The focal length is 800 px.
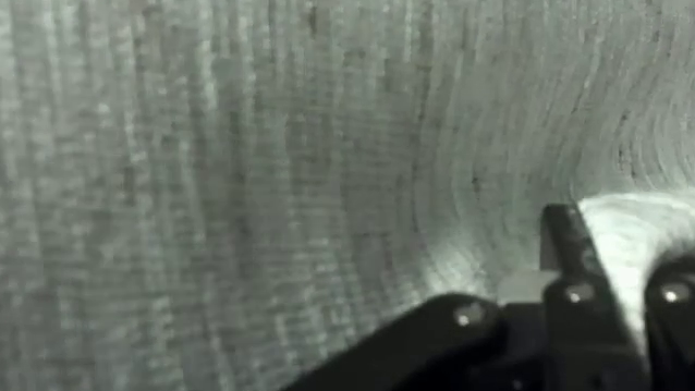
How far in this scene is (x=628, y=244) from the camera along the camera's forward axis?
0.144m

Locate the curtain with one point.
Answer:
(167, 35)

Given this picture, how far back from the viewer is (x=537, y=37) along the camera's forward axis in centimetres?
17.4

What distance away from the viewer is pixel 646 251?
5.58 inches

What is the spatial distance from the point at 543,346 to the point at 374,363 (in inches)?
1.02

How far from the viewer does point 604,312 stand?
4.74 inches

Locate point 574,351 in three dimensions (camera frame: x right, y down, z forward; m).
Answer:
(0.030, 0.020, 0.103)

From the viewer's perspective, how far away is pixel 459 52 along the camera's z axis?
16.7 cm

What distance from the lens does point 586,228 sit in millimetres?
150

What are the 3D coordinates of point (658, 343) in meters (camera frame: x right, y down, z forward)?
(0.047, 0.022, 0.117)

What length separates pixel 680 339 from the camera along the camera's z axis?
0.112m

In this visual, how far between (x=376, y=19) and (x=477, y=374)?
75 millimetres

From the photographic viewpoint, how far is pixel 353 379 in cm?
10.7

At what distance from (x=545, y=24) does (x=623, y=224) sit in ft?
0.167
